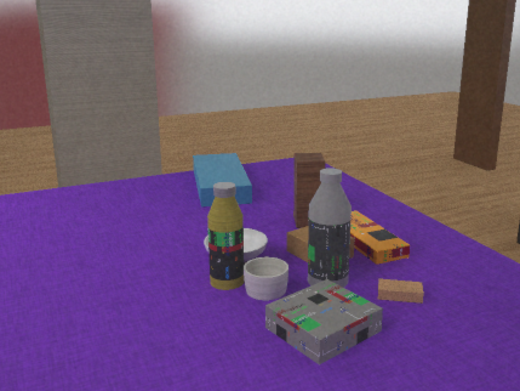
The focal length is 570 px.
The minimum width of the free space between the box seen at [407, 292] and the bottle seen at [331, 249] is 0.044 m.
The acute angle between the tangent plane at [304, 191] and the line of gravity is 0 degrees.
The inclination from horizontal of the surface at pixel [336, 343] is 90 degrees.
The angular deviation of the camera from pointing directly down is 70 degrees.
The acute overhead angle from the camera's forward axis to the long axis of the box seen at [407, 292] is 77 degrees.
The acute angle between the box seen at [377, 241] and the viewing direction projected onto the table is 22 degrees.
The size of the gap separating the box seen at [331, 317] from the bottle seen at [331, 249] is 0.028 m.
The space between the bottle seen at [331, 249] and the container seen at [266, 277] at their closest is 0.033 m.
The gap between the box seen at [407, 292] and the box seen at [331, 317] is 0.056 m.
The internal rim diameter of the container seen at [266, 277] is 0.056 m.
